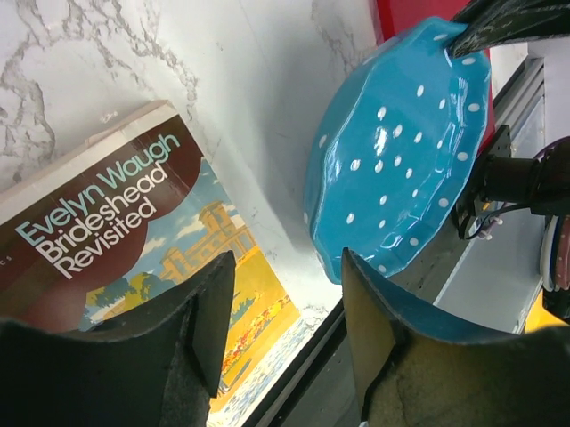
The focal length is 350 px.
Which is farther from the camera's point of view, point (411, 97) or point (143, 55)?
point (411, 97)

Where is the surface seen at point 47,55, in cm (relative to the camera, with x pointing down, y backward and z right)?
(-7.1, -15.3, -10.8)

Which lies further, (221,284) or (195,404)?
(221,284)

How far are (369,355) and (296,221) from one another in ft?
0.606

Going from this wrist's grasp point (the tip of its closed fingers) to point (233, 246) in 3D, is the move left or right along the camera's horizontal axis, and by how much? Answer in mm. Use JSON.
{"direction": "left", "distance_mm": 32}

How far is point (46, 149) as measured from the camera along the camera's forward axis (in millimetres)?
158

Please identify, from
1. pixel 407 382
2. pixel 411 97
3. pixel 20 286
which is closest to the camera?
pixel 407 382

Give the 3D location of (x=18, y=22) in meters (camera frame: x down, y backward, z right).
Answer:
(-0.081, -0.145, -0.114)

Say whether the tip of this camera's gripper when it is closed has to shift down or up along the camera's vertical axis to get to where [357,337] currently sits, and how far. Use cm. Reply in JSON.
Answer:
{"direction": "down", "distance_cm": 1.9}

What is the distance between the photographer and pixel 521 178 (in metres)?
0.448

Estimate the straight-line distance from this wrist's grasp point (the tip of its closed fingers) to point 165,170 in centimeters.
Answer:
7.6

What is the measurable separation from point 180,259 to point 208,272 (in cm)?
7.9

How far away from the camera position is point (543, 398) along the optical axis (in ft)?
0.111

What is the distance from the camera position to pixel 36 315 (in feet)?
0.479

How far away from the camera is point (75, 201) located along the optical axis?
148 millimetres

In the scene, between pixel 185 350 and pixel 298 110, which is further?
pixel 298 110

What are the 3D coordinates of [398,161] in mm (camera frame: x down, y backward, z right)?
(-40, -262, 81)

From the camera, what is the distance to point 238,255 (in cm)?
21.0

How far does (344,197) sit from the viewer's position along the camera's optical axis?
239 mm

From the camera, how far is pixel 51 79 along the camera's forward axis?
155 mm

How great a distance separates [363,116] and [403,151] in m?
0.062

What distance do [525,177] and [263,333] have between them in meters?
0.405

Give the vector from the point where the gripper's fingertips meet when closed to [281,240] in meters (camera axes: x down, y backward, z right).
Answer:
(0.001, -0.117, -0.005)

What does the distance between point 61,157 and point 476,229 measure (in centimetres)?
52.0

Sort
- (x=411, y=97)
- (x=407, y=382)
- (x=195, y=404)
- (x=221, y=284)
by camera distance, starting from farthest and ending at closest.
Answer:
1. (x=411, y=97)
2. (x=221, y=284)
3. (x=195, y=404)
4. (x=407, y=382)

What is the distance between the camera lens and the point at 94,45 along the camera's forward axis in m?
0.164

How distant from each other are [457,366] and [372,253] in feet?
0.829
